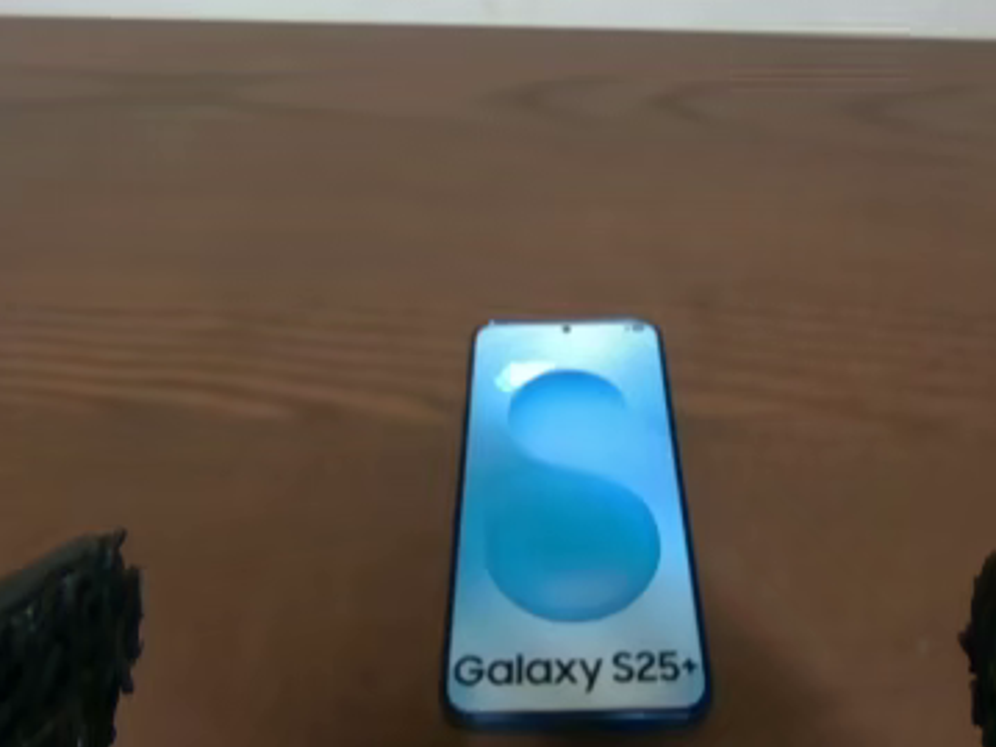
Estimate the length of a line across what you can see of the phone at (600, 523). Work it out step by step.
Real size ≈ 7.4 cm
Edges: (456, 523), (686, 523)
Size in the image = 686 - 456 = 230 px
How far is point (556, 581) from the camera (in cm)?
27.2
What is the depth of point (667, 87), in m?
0.53
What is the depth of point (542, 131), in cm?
49.0
